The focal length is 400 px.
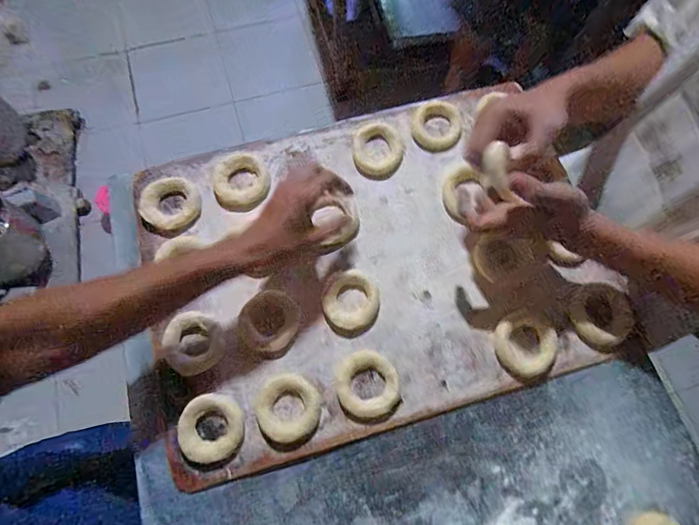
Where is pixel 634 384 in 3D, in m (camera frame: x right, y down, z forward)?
(0.350, 0.150, 0.494)

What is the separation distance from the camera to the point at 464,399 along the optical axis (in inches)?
19.04

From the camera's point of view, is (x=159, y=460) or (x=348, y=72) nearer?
(x=159, y=460)

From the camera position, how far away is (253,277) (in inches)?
20.58

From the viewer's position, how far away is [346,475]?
1.500 feet

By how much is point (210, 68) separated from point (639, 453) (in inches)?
25.78

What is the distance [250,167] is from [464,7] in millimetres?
360

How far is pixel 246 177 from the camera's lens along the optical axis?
0.561m

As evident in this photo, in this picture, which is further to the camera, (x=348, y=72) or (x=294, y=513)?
(x=348, y=72)

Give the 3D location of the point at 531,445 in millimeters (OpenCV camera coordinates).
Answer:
(214, 215, 473)

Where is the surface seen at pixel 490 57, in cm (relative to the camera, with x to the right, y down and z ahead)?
(22.0, -32.0, 62.7)

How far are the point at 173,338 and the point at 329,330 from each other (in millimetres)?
187

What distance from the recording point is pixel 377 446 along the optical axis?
467 millimetres

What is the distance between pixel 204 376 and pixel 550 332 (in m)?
0.425

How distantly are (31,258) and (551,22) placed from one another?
2.996 feet

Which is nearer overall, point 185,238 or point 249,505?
point 249,505

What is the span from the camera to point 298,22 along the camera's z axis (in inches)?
15.24

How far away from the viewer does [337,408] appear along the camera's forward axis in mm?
473

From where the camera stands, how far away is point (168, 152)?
599mm

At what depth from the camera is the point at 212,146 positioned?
59.7 centimetres

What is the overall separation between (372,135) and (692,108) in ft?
1.261
